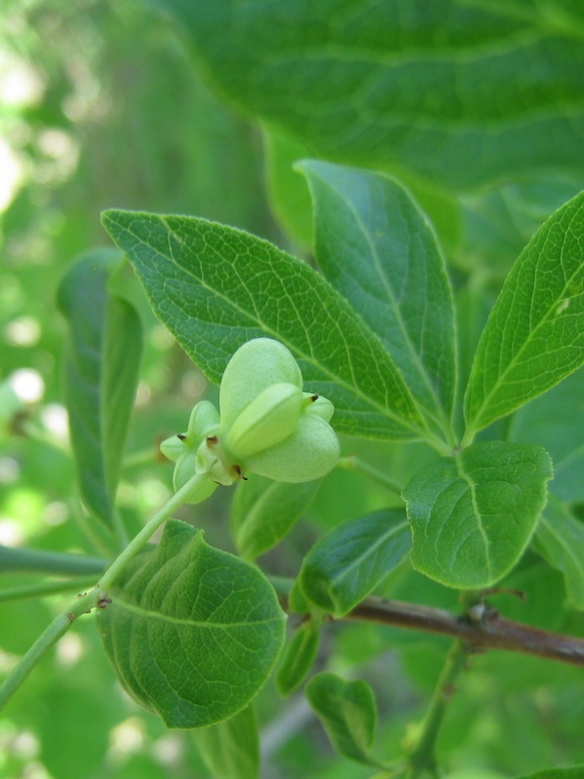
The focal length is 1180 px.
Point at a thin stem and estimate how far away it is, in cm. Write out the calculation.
Pixel: (148, 531)
Endpoints: (97, 587), (200, 474)
Size in pixels = √((200 − 97)² + (587 − 474)²) = 153 px
Physical size ≈ 1.6 cm
Distance = focal length × physical size ÷ size in pixels = 1180 × 1.6 ÷ 153 = 12.3 cm
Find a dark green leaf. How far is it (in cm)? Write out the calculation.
Pixel: (264, 302)
Endpoints: (106, 211), (425, 433)
Size in pixels = √((425 − 106)² + (433 − 211)²) = 389 px
Physical size ≈ 4.6 cm
Distance = focal length × physical size ÷ size in pixels = 1180 × 4.6 ÷ 389 = 14.0 cm
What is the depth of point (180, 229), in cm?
13.9
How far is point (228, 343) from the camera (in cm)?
14.0
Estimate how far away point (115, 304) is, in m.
0.184
